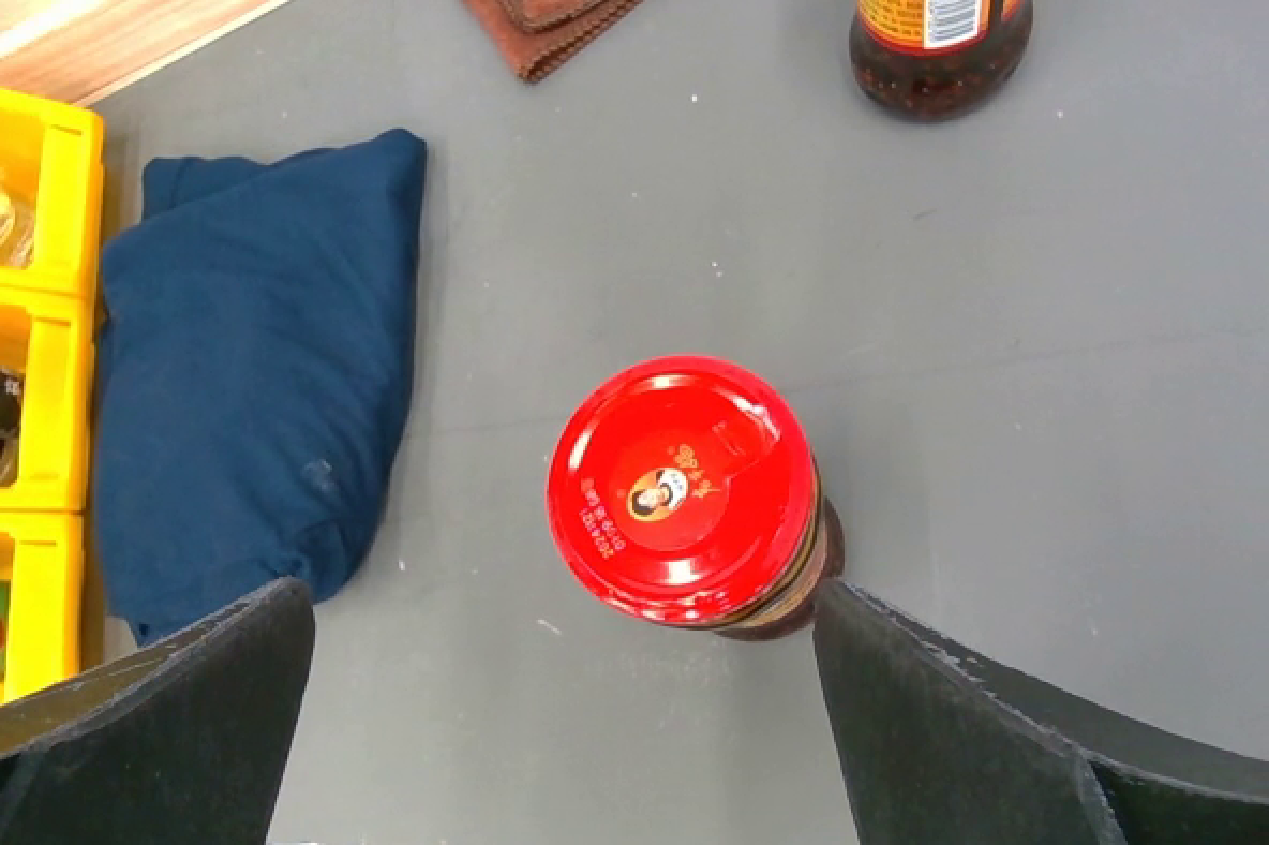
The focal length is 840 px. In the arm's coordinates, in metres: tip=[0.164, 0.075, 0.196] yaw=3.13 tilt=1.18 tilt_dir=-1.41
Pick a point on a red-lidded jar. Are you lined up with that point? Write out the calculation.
Red-lidded jar: at (695, 520)
Spot straight below the gripper: (651, 628)
Offset right in the picture ≈ 0.012 m
Offset up in the picture ≈ 0.024 m
Picture right, in the arm's axes = (cos(yaw), sin(yaw)) = (cos(3.13), sin(3.13)) = (-1.000, 0.012)
Picture up, in the arm's axes = (-sin(yaw), cos(yaw)) = (-0.012, -1.000)
Move = offset right × picture right + offset up × picture up = 0.012 × (-1.000, 0.012) + 0.024 × (-0.012, -1.000) = (-0.012, -0.024) m
Goal = tip + move = (0.164, 0.075) + (-0.012, -0.024) = (0.152, 0.051) m
Length of the move = √((-0.012)² + (-0.024)²) = 0.027 m
Lined up (within 0.02 m)? 0.027 ≥ 0.02, so no
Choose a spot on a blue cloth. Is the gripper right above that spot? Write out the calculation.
Blue cloth: at (262, 288)
Spot straight below the gripper: (651, 628)
Offset right in the picture ≈ -0.218 m
Offset up in the picture ≈ 0.176 m
Picture right, in the arm's axes = (cos(yaw), sin(yaw)) = (cos(3.13), sin(3.13)) = (-1.000, 0.012)
Picture up, in the arm's axes = (-sin(yaw), cos(yaw)) = (-0.012, -1.000)
Move = offset right × picture right + offset up × picture up = -0.218 × (-1.000, 0.012) + 0.176 × (-0.012, -1.000) = (0.216, -0.179) m
Goal = tip + move = (0.164, 0.075) + (0.216, -0.179) = (0.380, -0.104) m
Length of the move = √(0.216² + (-0.179)²) = 0.281 m
Lined up (within 0.02 m)? 0.281 ≥ 0.02, so no
